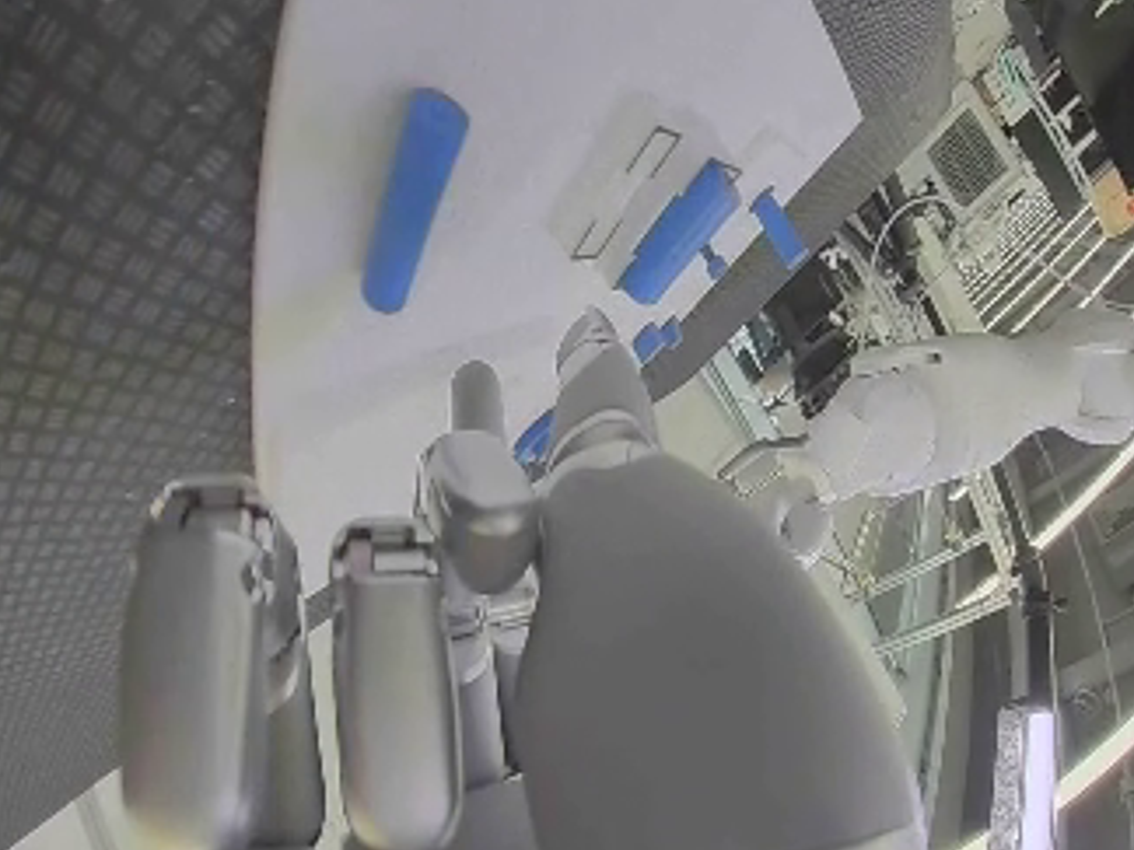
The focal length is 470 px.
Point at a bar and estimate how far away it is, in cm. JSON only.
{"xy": [414, 197], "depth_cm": 9.9}
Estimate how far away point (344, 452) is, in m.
0.215
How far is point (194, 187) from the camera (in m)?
0.078
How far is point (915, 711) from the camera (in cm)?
214.9
